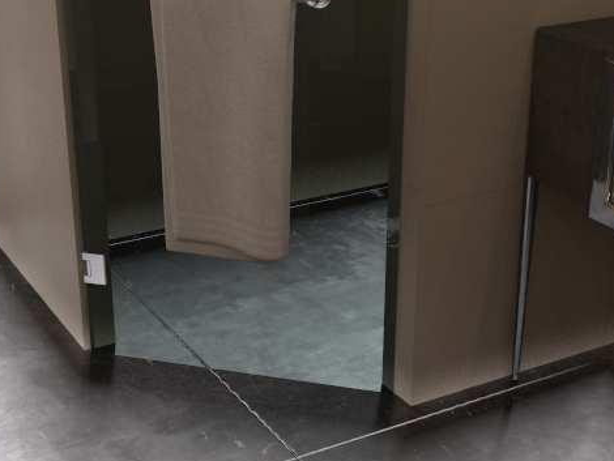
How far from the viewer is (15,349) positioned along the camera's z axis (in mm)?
2918

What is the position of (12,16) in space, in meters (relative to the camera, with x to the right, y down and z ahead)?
(-0.74, -0.54, 2.90)

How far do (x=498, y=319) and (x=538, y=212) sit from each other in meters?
0.27

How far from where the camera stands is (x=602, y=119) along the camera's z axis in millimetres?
2271

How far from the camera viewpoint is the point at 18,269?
3357 millimetres

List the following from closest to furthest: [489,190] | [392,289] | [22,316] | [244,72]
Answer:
[244,72], [489,190], [22,316], [392,289]

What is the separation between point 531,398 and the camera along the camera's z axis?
2707mm

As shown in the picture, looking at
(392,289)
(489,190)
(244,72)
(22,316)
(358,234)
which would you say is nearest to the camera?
(244,72)

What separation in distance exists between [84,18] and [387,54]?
1421 mm

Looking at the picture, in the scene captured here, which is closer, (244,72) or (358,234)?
(244,72)

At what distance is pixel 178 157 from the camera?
2.56 metres

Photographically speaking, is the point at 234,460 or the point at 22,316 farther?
the point at 22,316

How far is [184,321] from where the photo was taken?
548 cm

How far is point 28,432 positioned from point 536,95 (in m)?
1.34

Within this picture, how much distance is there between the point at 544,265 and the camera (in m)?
2.74

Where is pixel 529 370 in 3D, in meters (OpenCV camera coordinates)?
(0.54, 0.34, 2.83)

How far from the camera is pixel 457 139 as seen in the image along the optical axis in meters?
2.47

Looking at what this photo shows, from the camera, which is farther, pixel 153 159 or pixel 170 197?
pixel 153 159

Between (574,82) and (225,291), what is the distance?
3280 millimetres

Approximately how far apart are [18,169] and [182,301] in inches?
96.7

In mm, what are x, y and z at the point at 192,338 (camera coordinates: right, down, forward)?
(-536, 509, 5427)

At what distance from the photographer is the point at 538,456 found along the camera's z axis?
2489 millimetres

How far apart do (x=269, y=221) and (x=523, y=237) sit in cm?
59
